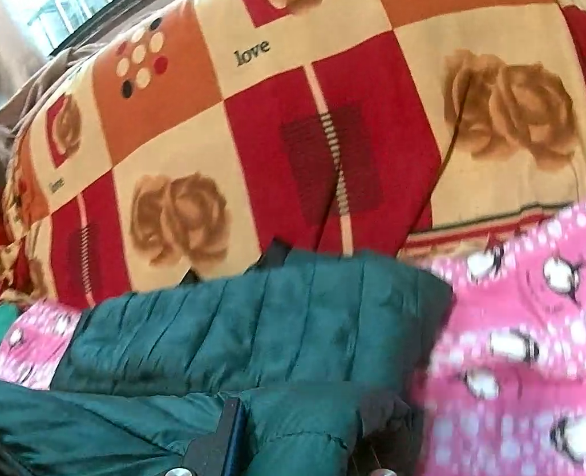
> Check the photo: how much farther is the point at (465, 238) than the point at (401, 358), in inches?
5.2 inches
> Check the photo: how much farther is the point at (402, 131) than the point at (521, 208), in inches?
2.3 inches
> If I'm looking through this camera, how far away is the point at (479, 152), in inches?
15.2 inches
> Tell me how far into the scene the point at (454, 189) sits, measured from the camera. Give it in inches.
15.5 inches
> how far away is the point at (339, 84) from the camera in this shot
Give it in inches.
17.0 inches
